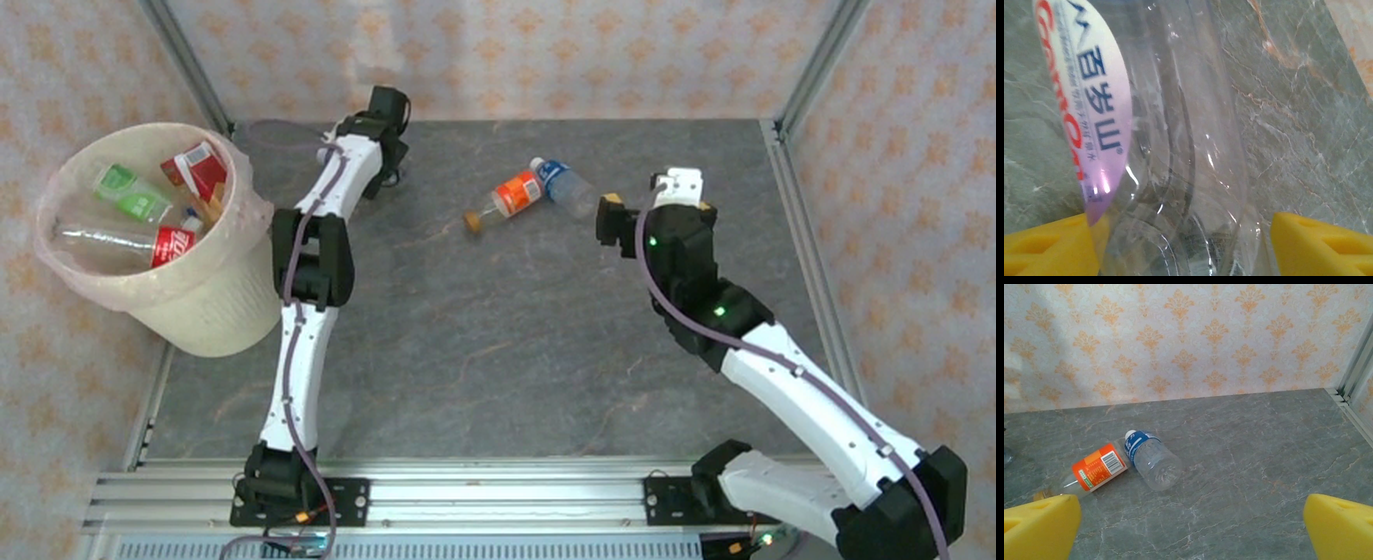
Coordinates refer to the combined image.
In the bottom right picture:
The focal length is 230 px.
**Question:** Does the orange-labelled bottle located at (1099,467) appear on the left or right relative to the tool tip? Reply in plain English.
**Answer:** My answer: left.

**Question:** Along the approach direction, how far is the orange-labelled bottle located at (1099,467) past the fingertips? Reply in plain English.
**Answer:** 0.237 m in the pointing direction.

